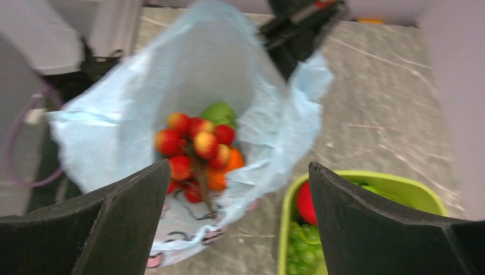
Input: left/right distance from the fingertips to the bag at <103, 132>
Give it in cm.
Output: left 13.6 centimeters
Input: Check whether the green fruit at <220, 112> sits less than 10 centimeters away from the jaw tips. Write 1 for yes and 0 for no.
Output: 0
Input: find the forward offset of the bag at <103, 132> from the fingertips along the approach axis
Give it in cm.
Output: 7.7 centimeters
